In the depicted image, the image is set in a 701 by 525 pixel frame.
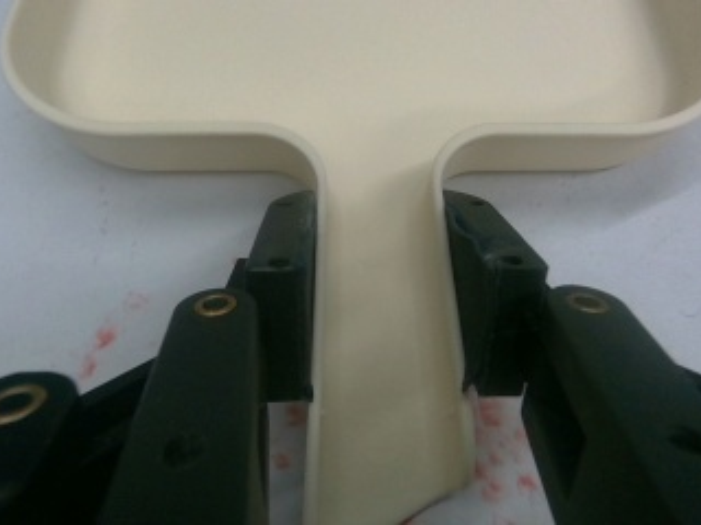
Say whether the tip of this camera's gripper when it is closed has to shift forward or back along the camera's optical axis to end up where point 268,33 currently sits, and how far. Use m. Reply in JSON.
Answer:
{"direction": "forward", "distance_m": 0.023}

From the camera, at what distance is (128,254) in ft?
0.37

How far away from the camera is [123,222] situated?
11.6 cm

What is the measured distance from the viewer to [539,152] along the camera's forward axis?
102 mm

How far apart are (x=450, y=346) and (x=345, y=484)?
0.104 feet

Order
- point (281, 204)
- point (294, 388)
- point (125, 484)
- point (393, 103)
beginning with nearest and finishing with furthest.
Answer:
point (125, 484) → point (294, 388) → point (281, 204) → point (393, 103)

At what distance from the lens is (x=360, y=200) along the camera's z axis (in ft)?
0.35

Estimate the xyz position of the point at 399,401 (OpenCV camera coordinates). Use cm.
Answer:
(1.0, 2.7, 9.2)

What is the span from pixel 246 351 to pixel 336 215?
0.05 m

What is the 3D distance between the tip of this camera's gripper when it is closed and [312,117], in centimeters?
3.6

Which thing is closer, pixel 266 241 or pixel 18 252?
pixel 266 241

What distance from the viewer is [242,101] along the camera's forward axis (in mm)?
120

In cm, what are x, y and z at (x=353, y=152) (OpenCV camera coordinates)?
(0.1, -2.6, 11.3)

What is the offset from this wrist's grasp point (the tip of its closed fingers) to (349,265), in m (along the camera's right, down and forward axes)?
(-0.005, 0.005, -0.005)

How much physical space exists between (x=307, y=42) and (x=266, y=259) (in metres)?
0.08

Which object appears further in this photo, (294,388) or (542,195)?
(542,195)

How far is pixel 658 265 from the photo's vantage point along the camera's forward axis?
11.1cm

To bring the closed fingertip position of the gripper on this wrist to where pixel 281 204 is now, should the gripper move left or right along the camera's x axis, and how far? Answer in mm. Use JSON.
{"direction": "left", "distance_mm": 19}

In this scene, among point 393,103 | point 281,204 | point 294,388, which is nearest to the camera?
point 294,388

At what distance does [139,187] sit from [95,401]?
7.2cm

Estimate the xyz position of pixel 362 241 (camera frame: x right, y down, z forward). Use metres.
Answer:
(0.003, -0.005, 0.104)

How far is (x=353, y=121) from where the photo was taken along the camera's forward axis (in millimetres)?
117

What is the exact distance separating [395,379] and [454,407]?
0.01 m

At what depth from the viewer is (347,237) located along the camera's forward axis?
0.345ft

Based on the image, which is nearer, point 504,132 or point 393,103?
point 504,132

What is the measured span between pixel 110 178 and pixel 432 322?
0.09 meters

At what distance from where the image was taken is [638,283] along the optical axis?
0.357ft
